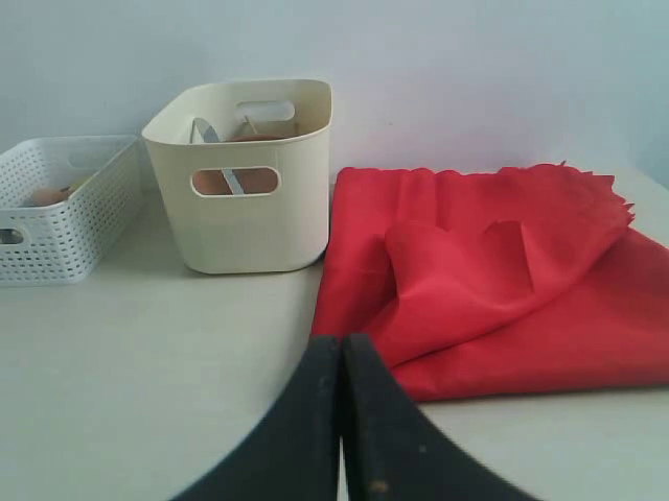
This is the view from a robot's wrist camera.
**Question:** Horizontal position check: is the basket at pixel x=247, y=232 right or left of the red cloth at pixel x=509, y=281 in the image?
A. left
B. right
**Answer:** A.

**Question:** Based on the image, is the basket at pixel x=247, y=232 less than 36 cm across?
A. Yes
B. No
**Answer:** A.

